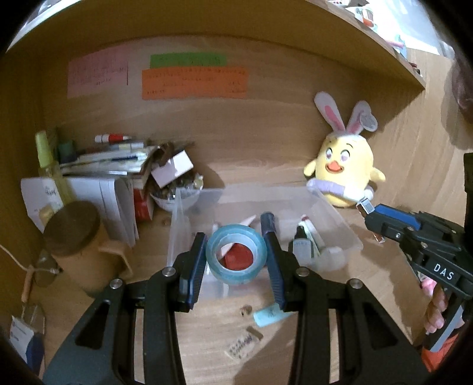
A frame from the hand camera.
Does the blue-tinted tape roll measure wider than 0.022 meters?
Yes
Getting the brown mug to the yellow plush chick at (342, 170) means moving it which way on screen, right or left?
Right
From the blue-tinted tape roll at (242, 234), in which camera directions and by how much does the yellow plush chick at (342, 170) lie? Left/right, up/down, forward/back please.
0.229 meters right; 0.075 meters up; 0.230 meters forward
